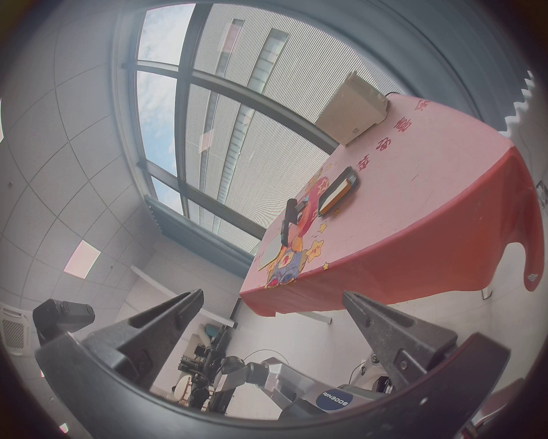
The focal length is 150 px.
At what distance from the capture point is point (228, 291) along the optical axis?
362.2 centimetres

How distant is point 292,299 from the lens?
52.4 cm

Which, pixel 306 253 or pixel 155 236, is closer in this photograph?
pixel 306 253

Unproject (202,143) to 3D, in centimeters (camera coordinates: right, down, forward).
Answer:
(-65.3, -68.8, 117.7)

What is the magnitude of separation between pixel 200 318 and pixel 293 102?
4484 millimetres

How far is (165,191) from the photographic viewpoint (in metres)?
1.997

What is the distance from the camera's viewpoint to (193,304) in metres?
0.086

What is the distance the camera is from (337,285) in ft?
1.038

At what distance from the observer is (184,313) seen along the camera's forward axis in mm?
74

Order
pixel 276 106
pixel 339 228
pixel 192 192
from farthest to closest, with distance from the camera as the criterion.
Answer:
1. pixel 192 192
2. pixel 276 106
3. pixel 339 228

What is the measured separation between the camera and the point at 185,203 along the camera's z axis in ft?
6.711

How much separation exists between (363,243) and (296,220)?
39.7 centimetres

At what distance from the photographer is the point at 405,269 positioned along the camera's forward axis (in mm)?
201

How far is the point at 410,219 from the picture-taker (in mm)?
161

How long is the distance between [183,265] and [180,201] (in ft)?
6.985

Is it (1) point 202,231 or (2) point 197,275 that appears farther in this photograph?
(2) point 197,275

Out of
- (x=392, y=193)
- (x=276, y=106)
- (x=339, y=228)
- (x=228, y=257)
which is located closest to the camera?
(x=392, y=193)

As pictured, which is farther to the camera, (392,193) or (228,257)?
(228,257)

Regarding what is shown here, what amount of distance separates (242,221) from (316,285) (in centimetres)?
164.0

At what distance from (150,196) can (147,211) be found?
20.14 inches

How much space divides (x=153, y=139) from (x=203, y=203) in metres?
1.039

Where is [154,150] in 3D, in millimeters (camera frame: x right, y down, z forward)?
(-1546, -897, 1488)

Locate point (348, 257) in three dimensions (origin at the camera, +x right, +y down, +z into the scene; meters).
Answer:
(0.131, 0.067, 0.245)
